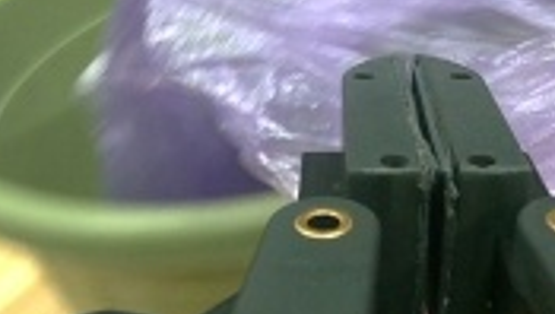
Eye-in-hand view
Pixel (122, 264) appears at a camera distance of 150 mm.
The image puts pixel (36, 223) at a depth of 153 mm.
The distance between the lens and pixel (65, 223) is 150 mm.
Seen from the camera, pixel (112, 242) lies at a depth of 145 mm.
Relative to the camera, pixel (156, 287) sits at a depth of 158 mm.
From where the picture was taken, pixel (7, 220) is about 157 mm away.
